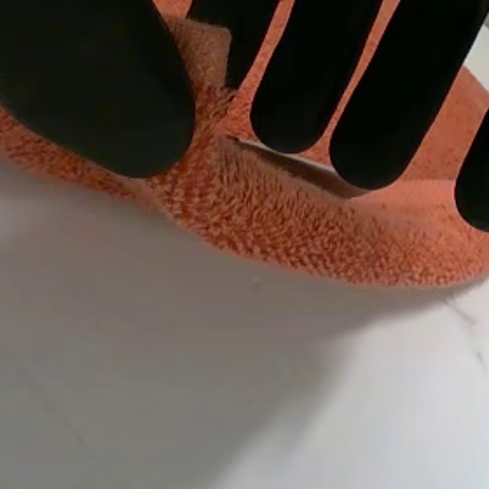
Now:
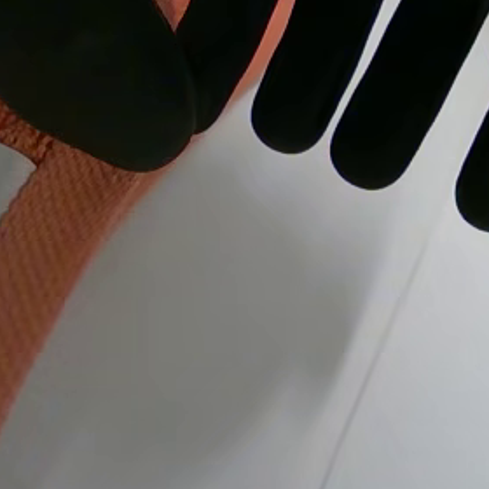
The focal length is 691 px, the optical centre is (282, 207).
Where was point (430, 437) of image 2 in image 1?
out of view
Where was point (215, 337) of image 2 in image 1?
out of view
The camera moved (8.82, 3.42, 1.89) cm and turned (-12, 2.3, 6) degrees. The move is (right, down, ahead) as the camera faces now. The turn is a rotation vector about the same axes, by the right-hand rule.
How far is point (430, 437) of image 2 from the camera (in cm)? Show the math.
Same point in image 1: out of view, so can't triangulate
Depth by eye ≈ 21.5 cm
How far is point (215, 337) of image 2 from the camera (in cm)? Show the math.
Same point in image 1: out of view, so can't triangulate
Depth by eye ≈ 18.9 cm
